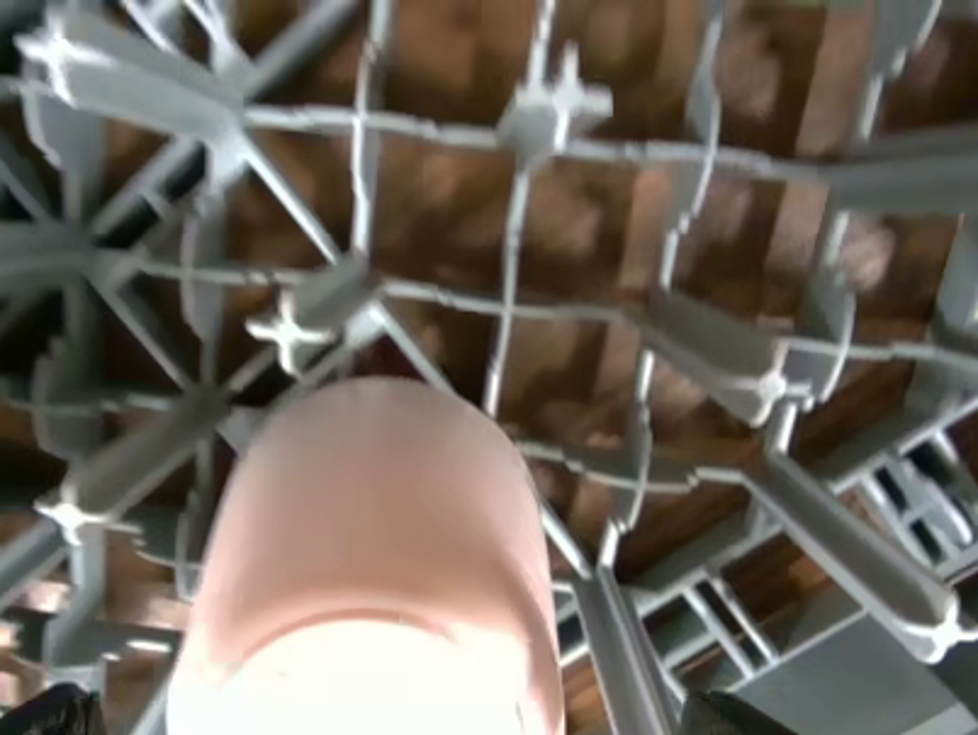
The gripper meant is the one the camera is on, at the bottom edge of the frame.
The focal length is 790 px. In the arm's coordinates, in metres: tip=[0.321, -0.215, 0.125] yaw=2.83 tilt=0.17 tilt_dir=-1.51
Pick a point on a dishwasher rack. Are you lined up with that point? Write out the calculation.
Dishwasher rack: at (886, 183)
Spot straight below the gripper: (400, 633)
Gap right in the image ≈ 0.095 m
Gap up in the image ≈ 0.066 m
Image right, in the arm's axes = (cos(yaw), sin(yaw)) = (cos(2.83), sin(2.83)) = (-0.952, 0.307)
Image up, in the arm's axes = (-sin(yaw), cos(yaw)) = (-0.307, -0.952)
Move = gap right × image right + gap up × image up = 0.095 × (-0.952, 0.307) + 0.066 × (-0.307, -0.952) = (-0.111, -0.034) m
Target = tip + move = (0.321, -0.215) + (-0.111, -0.034) = (0.210, -0.249) m
Distance to move = √((-0.111)² + (-0.034)²) = 0.116 m
Lined up (within 0.02 m)? 0.116 ≥ 0.02, so no
